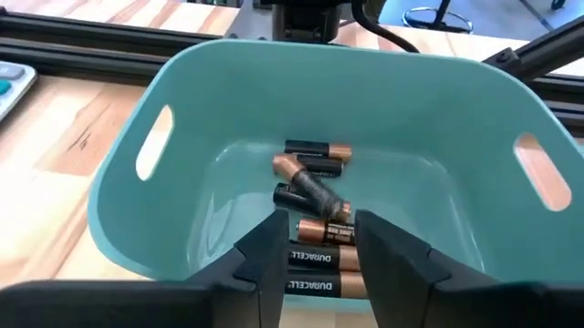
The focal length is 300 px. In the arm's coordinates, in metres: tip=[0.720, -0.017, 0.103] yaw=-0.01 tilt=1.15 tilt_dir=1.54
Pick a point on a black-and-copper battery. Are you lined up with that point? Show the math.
Black-and-copper battery: pixel (341, 285)
Going straight down, the gripper lands at: (309, 288)
Gap right in the picture ≈ 0.017 m
Gap up in the picture ≈ 0.001 m
Picture right, in the arm's axes = (cos(yaw), sin(yaw)) = (cos(-0.01), sin(-0.01)) = (1.000, -0.010)
Picture up, in the arm's axes = (-sin(yaw), cos(yaw)) = (0.010, 1.000)
Move = gap right × picture right + gap up × picture up = 0.017 × (1.000, -0.010) + 0.001 × (0.010, 1.000) = (0.017, 0.001) m
New position = tip + move = (0.720, -0.017) + (0.017, 0.001) = (0.737, -0.016) m
Length of the move = √(0.017² + 0.001²) = 0.017 m
Lined up (within 0.02 m)? 0.017 < 0.02, so yes
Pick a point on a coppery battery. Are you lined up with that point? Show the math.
Coppery battery: pixel (333, 210)
Going straight down, the gripper lands at: (309, 288)
Gap right in the picture ≈ 0.016 m
Gap up in the picture ≈ 0.044 m
Picture right, in the arm's axes = (cos(yaw), sin(yaw)) = (cos(-0.01), sin(-0.01)) = (1.000, -0.010)
Picture up, in the arm's axes = (-sin(yaw), cos(yaw)) = (0.010, 1.000)
Move = gap right × picture right + gap up × picture up = 0.016 × (1.000, -0.010) + 0.044 × (0.010, 1.000) = (0.016, 0.044) m
New position = tip + move = (0.720, -0.017) + (0.016, 0.044) = (0.736, 0.027) m
Length of the move = √(0.016² + 0.044²) = 0.047 m
Lined up (within 0.02 m)? 0.047 ≥ 0.02, so no
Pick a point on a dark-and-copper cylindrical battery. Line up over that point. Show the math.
Dark-and-copper cylindrical battery: pixel (313, 148)
Going straight down, the gripper lands at: (309, 288)
Gap right in the picture ≈ 0.006 m
Gap up in the picture ≈ 0.100 m
Picture right, in the arm's axes = (cos(yaw), sin(yaw)) = (cos(-0.01), sin(-0.01)) = (1.000, -0.010)
Picture up, in the arm's axes = (-sin(yaw), cos(yaw)) = (0.010, 1.000)
Move = gap right × picture right + gap up × picture up = 0.006 × (1.000, -0.010) + 0.100 × (0.010, 1.000) = (0.007, 0.100) m
New position = tip + move = (0.720, -0.017) + (0.007, 0.100) = (0.727, 0.083) m
Length of the move = √(0.007² + 0.100²) = 0.100 m
Lined up before the move (within 0.02 m)? 0.100 ≥ 0.02, so no
